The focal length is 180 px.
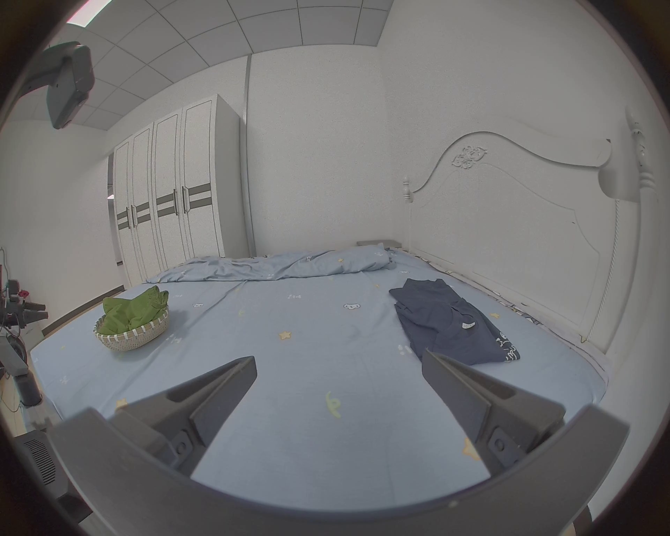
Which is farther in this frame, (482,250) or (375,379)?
(482,250)

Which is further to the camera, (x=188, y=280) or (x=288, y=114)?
(x=288, y=114)

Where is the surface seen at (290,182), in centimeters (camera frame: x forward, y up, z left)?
(175.0, 90.2, 45.2)

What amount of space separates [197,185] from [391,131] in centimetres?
189.8

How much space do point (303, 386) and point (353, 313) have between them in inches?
11.23

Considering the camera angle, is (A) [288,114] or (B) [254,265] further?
(A) [288,114]

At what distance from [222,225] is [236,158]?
0.792 m

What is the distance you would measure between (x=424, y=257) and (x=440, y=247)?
7.41 inches

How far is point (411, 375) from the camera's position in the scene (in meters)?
0.295

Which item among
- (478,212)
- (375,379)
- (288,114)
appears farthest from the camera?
(288,114)

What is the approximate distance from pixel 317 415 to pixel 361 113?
233.1 centimetres

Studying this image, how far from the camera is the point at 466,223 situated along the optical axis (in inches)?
27.23

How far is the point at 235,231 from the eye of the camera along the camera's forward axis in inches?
63.40

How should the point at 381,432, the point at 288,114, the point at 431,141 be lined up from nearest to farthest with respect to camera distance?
the point at 381,432 → the point at 431,141 → the point at 288,114

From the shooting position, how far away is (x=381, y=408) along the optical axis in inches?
9.37

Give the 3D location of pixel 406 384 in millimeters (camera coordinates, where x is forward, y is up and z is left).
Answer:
(277, -206, -131)

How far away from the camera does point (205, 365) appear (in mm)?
320

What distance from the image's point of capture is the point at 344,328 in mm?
470

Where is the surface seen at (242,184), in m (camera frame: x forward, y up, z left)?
(1.716, 0.907, 0.990)

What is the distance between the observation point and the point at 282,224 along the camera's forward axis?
187.2 cm

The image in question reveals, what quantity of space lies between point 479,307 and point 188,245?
204.8cm

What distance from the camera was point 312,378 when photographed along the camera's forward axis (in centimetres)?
30.9

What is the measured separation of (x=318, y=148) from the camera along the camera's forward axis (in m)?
1.663
